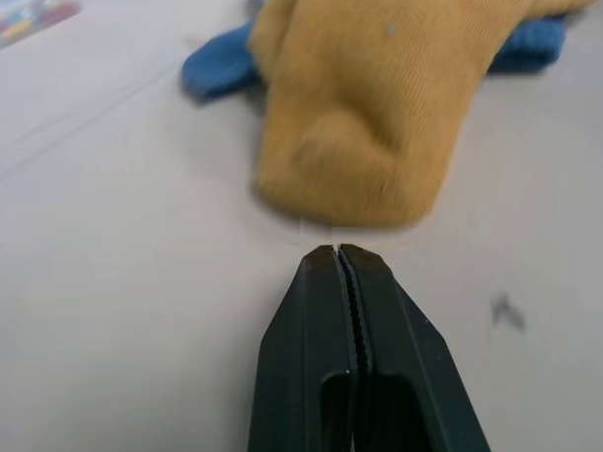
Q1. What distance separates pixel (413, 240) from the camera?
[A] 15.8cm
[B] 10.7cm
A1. B

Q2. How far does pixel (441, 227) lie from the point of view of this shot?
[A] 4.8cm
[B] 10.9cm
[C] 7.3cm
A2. B

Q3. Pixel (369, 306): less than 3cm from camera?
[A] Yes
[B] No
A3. B

